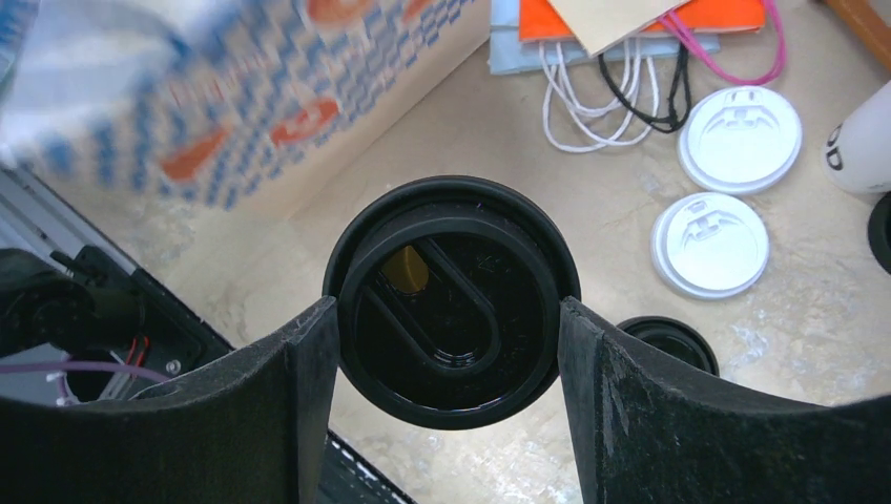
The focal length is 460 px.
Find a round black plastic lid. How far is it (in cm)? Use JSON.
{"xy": [450, 275], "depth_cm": 15.3}
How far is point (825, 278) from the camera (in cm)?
37.0
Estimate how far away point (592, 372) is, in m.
0.109
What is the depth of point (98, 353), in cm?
47.6
